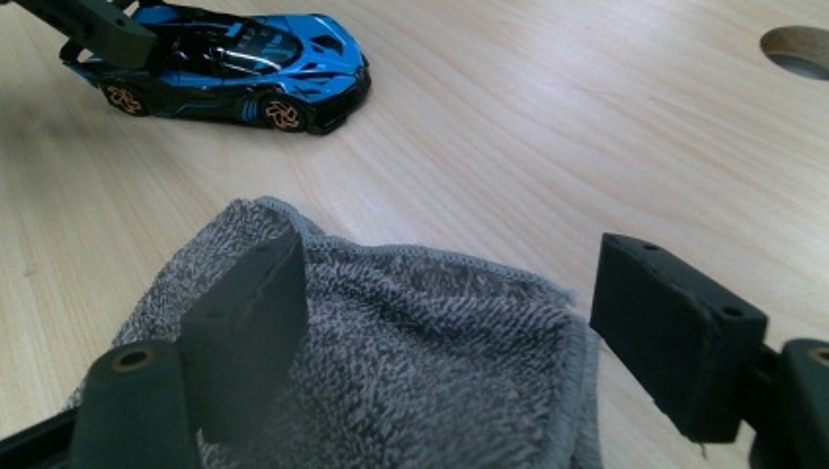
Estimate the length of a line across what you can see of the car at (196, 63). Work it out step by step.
Actual size: about 15.0 cm
Edge pixels: (61, 53), (371, 78)
Size in pixels = sqrt((371 - 61)^2 + (78 - 53)^2) = 311 px
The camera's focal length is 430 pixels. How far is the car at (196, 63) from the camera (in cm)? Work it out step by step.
Depth = focal length * actual size / size in pixels = 430 * 15.0 / 311 = 20.7 cm
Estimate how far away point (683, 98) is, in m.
0.210
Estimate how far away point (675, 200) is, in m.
0.177
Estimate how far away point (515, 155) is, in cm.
19.6
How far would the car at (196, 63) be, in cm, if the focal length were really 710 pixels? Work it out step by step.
Depth = focal length * actual size / size in pixels = 710 * 15.0 / 311 = 34.2 cm
